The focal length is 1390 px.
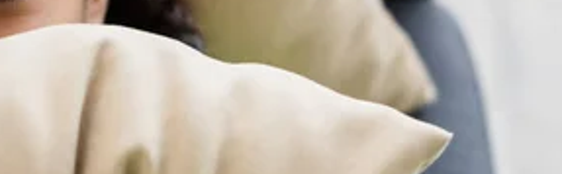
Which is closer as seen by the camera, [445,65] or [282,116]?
[282,116]

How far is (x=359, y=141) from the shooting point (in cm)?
61

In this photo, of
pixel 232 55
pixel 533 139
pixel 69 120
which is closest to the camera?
pixel 69 120

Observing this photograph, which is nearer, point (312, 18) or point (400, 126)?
point (400, 126)

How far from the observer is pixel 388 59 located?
100cm

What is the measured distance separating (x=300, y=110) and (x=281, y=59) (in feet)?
1.11

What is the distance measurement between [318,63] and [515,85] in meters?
0.66

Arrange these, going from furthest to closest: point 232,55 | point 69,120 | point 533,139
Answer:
point 533,139, point 232,55, point 69,120

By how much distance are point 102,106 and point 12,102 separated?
0.13 ft

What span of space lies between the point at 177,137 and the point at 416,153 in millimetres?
105

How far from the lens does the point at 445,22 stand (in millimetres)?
1138

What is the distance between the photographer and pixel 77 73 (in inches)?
23.4

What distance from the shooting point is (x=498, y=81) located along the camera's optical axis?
159cm

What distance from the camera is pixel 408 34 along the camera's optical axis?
3.66ft

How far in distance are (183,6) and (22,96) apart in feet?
1.21

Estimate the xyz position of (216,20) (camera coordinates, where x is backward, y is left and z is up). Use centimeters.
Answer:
(-95, 4, 5)

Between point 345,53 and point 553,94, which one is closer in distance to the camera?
point 345,53

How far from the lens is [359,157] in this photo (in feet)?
2.00

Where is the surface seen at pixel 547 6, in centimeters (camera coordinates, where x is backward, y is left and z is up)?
(-167, -31, 9)

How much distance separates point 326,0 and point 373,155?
1.22ft

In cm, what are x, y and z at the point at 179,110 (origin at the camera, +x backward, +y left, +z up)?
(-59, 4, -1)

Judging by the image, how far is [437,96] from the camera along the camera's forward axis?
106cm

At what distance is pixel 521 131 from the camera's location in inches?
60.3
